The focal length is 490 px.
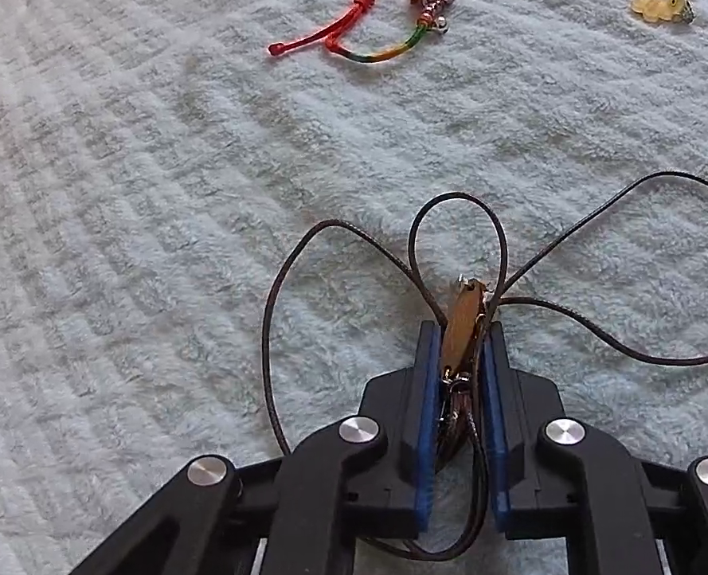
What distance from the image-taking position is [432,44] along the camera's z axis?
17.7 centimetres

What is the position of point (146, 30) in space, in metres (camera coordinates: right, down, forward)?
(-0.120, -0.129, 0.221)

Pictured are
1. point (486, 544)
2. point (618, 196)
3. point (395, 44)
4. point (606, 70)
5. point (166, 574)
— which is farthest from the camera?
point (395, 44)

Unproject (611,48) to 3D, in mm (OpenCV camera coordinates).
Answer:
(104, -98, 164)

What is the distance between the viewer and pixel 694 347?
11.0 cm

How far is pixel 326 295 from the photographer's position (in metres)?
0.136

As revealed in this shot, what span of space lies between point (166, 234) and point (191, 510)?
0.352ft

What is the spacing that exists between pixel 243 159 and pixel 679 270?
147 mm

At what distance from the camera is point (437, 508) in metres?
0.107

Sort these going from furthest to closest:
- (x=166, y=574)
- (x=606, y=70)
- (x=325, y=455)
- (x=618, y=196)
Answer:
(x=606, y=70), (x=618, y=196), (x=325, y=455), (x=166, y=574)

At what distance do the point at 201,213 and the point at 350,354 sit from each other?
0.232ft

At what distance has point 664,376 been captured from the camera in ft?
0.358

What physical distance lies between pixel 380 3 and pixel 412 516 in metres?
0.205

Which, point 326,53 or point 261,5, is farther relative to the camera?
point 261,5

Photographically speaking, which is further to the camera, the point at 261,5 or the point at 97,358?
the point at 261,5

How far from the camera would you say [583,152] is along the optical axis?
0.470ft

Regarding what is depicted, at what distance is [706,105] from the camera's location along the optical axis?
0.468ft

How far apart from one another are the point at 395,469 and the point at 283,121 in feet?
0.426

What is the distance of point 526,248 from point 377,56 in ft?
0.321

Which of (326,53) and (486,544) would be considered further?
(326,53)

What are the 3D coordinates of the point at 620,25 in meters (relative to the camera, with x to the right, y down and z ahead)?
(0.114, -0.115, 0.169)

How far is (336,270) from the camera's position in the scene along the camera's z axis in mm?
139

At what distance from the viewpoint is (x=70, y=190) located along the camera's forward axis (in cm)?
17.4
